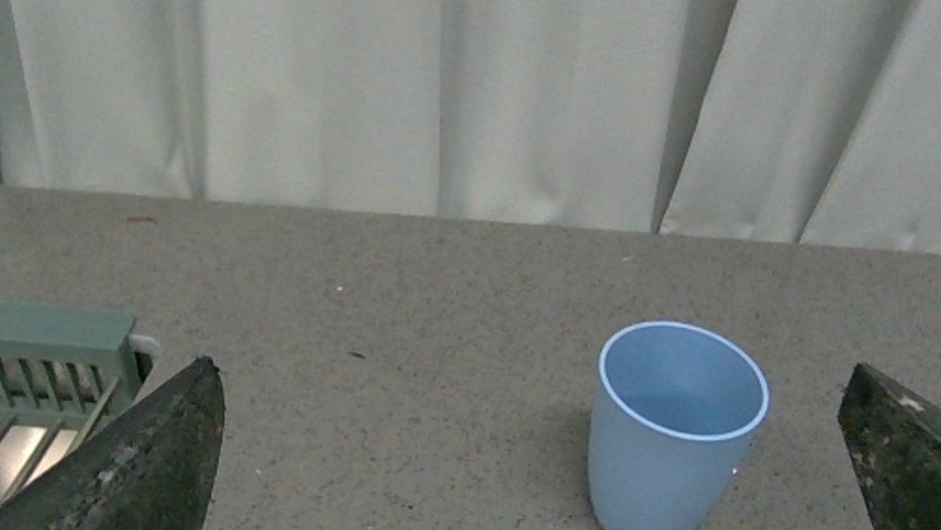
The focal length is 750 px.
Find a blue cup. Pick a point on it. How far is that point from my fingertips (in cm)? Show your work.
Where the fingertips would meet: at (535, 384), depth ~ 10.2 cm
Blue cup: at (681, 397), depth ~ 40.0 cm
Ahead = object depth - fingertip depth = 40.0 - 10.2 = 29.8 cm
Right of the fingertips ~ 10.9 cm
Down from the fingertips ~ 6.2 cm
Distance = sqrt(ahead**2 + right**2 + down**2) = sqrt(29.8**2 + 10.9**2 + 6.2**2) = 32.3 cm
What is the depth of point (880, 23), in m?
0.565
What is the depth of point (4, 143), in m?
0.661
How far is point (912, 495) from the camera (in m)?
0.085
